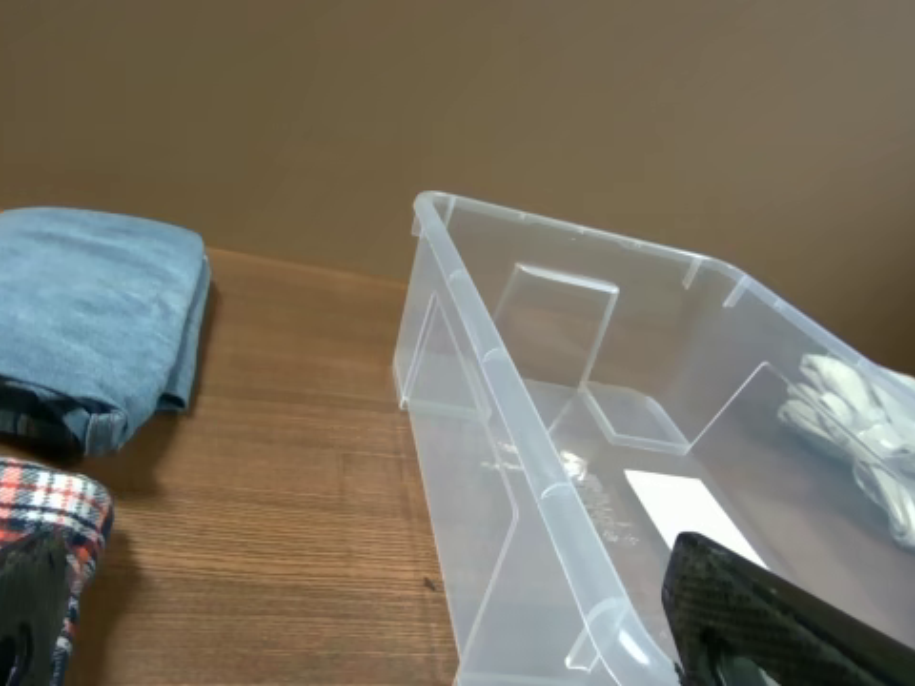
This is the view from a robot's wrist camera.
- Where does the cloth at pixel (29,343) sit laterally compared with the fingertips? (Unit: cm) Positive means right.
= -18.0
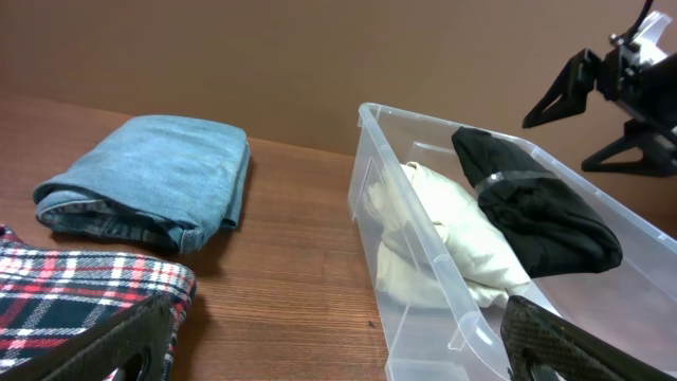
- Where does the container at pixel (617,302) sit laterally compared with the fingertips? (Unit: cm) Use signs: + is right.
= +28.8
